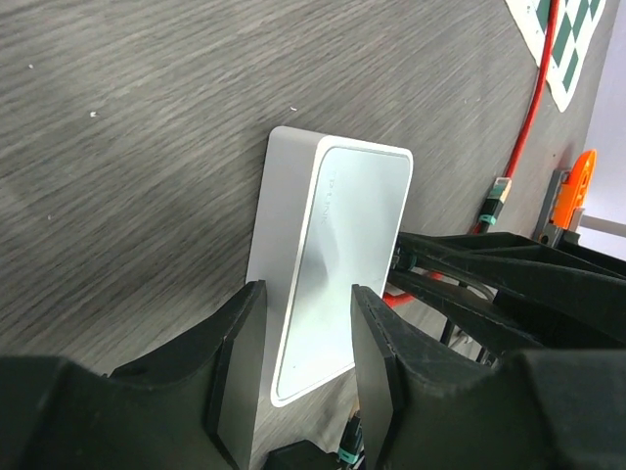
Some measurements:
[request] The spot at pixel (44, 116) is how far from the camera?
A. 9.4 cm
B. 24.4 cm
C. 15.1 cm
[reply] A
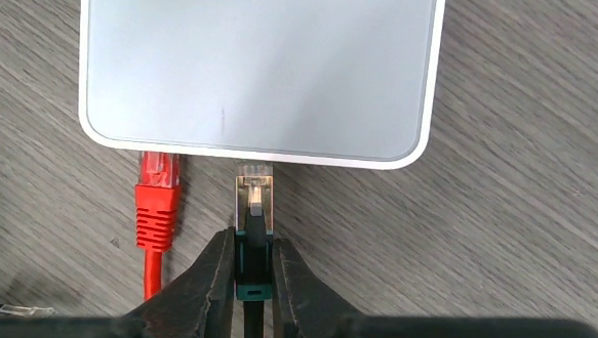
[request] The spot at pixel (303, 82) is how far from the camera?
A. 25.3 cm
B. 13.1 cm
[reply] B
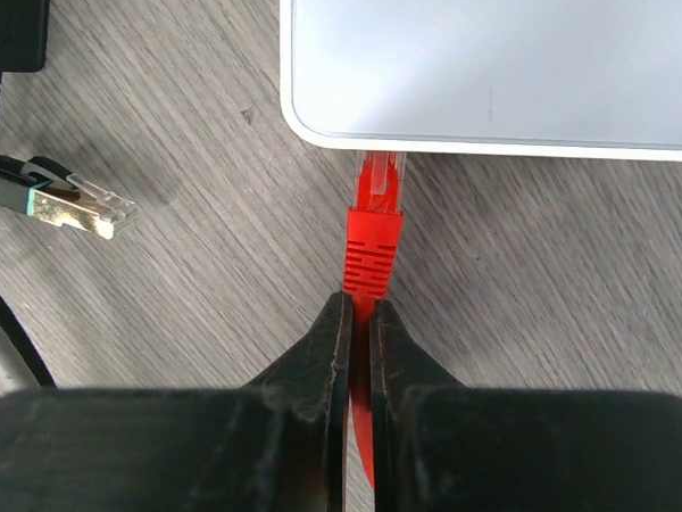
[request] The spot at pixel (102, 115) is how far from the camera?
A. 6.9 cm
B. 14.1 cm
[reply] B
